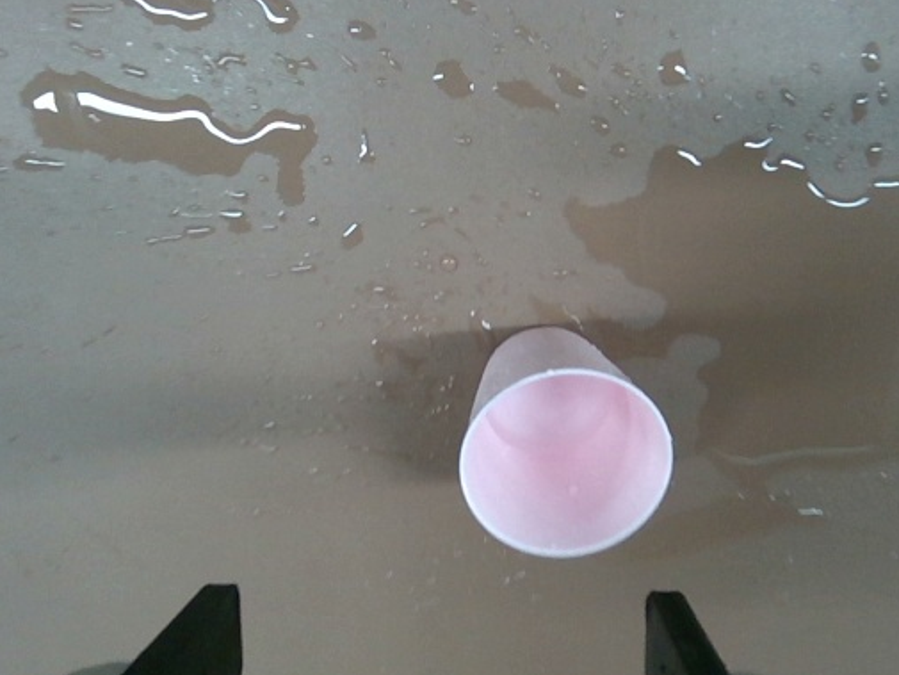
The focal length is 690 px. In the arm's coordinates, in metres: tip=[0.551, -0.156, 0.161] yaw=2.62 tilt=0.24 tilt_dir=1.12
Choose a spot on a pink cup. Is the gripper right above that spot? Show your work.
Pink cup: pixel (566, 447)
Where the gripper would land: (458, 381)
Error right in the image ≈ 0.051 m
Error up in the image ≈ -0.028 m
Image right, in the arm's axes = (cos(yaw), sin(yaw)) = (cos(2.62), sin(2.62)) = (-0.867, 0.498)
Image up, in the arm's axes = (-sin(yaw), cos(yaw)) = (-0.498, -0.867)
Move = error right × image right + error up × image up = 0.051 × (-0.867, 0.498) + (-0.028) × (-0.498, -0.867) = (-0.030, 0.050) m
Target = tip + move = (0.551, -0.156) + (-0.030, 0.050) = (0.521, -0.106) m
Distance to move = √((-0.030)² + 0.050²) = 0.058 m
Lined up (within 0.02 m)? 0.058 ≥ 0.02, so no
